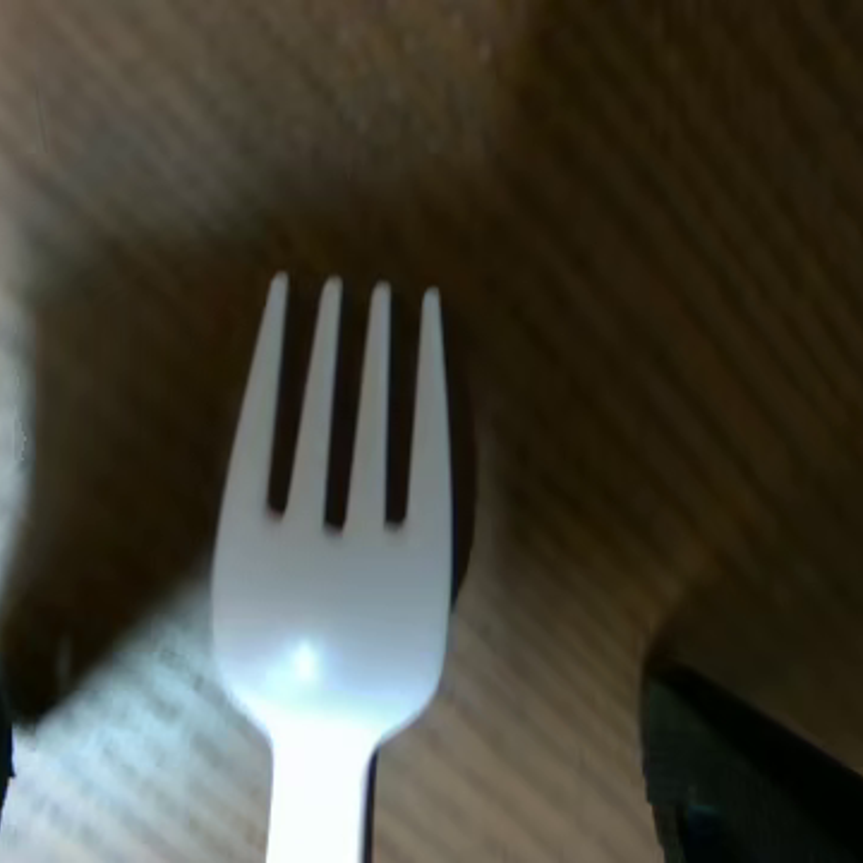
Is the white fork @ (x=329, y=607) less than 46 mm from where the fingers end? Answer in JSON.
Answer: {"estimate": true}
